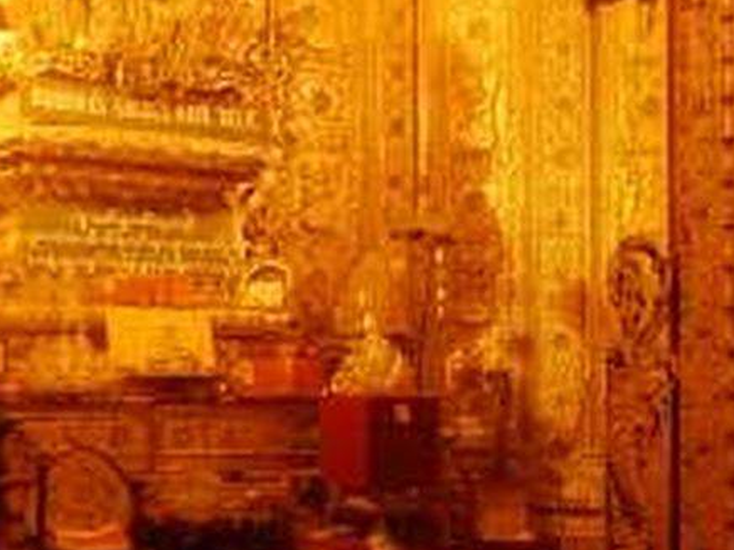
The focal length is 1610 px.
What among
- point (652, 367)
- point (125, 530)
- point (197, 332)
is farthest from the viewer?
point (197, 332)

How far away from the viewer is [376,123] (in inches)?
357

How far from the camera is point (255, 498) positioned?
6998 millimetres

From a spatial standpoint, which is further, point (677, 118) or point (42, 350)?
point (42, 350)

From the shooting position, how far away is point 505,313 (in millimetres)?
8927

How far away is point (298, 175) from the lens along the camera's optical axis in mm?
8880

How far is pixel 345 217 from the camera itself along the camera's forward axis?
29.5 ft

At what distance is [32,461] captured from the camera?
5.78 metres

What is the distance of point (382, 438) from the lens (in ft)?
23.3

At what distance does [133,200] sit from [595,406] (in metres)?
2.58

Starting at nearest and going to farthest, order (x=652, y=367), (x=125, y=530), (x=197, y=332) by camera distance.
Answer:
(x=652, y=367) < (x=125, y=530) < (x=197, y=332)

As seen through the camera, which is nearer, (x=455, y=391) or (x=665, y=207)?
(x=665, y=207)

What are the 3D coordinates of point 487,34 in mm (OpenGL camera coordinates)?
(683, 1368, -9167)

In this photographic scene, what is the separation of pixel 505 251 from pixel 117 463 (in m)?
3.02

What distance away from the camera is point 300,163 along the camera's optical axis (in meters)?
8.90

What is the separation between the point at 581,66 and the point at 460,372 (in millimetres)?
1772

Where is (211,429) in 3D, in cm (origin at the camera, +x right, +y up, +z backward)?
(-71, -70, -729)

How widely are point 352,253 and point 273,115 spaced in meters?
0.89

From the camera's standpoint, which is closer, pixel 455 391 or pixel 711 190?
pixel 711 190

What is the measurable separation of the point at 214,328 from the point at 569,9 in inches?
101

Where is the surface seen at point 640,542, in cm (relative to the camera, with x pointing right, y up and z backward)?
(78, -77, -465)

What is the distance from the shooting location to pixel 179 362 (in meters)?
7.53

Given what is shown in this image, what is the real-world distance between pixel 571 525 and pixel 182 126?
2.72 metres
